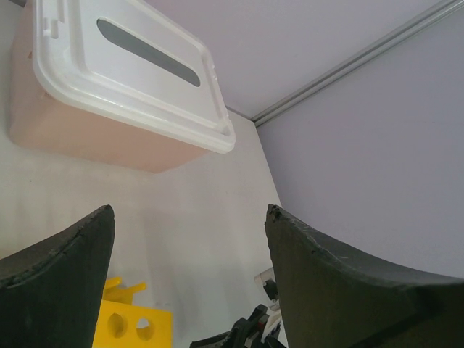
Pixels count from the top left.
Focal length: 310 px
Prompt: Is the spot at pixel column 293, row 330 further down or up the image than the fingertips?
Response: down

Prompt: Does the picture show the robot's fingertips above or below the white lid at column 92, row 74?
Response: below

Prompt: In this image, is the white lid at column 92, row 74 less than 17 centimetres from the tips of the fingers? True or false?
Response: false

